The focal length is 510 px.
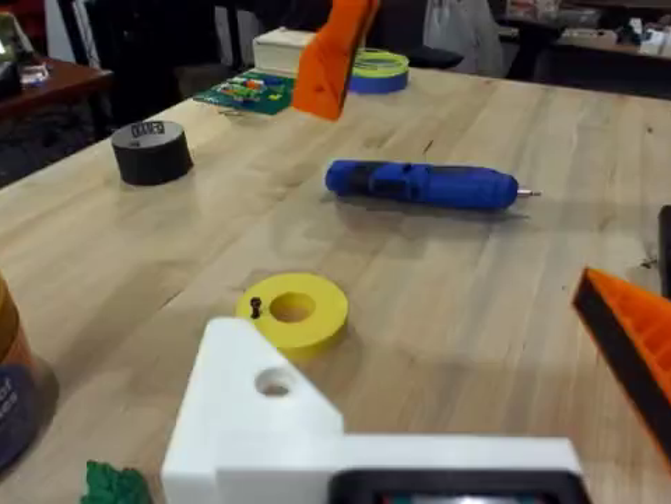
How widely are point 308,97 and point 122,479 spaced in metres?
0.297

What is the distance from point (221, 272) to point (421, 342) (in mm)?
196

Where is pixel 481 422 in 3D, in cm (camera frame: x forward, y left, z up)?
(33.6, -9.7, -11.3)

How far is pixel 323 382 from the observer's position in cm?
36.4

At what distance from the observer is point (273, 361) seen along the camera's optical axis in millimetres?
140

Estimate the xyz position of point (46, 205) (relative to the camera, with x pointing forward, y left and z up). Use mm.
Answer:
(581, 327, 53)

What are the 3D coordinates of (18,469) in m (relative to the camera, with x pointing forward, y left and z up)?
(0.315, 0.196, -0.134)

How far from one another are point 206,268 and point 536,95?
64.9 cm

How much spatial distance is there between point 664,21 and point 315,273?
6.110ft

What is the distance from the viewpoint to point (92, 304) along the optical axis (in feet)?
1.443

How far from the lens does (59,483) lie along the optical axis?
30.7cm

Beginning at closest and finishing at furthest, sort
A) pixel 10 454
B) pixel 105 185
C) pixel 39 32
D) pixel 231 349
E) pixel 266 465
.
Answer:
pixel 266 465 → pixel 231 349 → pixel 10 454 → pixel 105 185 → pixel 39 32

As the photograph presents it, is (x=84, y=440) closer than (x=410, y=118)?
Yes

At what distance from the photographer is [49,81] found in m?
1.307

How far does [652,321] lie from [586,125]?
2.137ft

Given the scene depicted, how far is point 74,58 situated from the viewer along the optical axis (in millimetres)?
2708

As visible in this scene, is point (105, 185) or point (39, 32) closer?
point (105, 185)

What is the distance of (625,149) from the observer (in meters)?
0.680

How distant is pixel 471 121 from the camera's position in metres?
0.767

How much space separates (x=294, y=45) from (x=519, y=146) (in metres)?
0.483

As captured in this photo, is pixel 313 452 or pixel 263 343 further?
pixel 263 343

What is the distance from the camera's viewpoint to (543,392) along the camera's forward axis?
1.165ft

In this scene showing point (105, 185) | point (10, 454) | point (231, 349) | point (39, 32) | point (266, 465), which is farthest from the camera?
point (39, 32)
